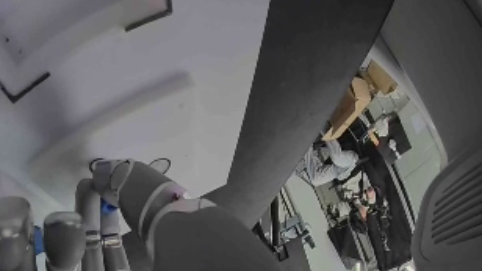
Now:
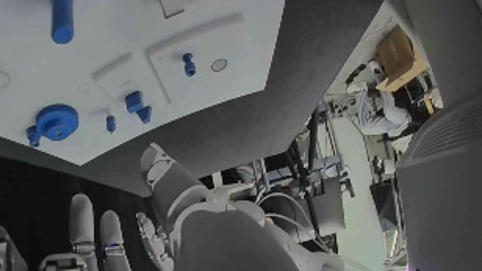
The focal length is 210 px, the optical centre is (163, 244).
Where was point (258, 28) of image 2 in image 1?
[217, 98]
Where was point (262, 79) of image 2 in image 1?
[223, 171]
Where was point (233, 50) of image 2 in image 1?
[178, 141]
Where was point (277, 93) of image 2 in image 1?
[241, 184]
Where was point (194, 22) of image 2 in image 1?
[96, 100]
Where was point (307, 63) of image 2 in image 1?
[280, 139]
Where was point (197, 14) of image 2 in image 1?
[98, 83]
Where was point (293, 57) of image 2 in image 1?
[263, 134]
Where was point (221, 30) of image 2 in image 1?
[149, 108]
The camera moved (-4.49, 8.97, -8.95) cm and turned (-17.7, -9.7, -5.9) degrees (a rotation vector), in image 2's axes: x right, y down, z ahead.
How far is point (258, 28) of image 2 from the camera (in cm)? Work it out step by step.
Match in image 1: (217, 98)
Lens distortion: too large to triangulate
Depth ≈ 18.1 cm
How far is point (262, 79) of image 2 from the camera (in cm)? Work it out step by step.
Match in image 1: (223, 171)
Lens distortion: too large to triangulate
Depth ≈ 27.5 cm
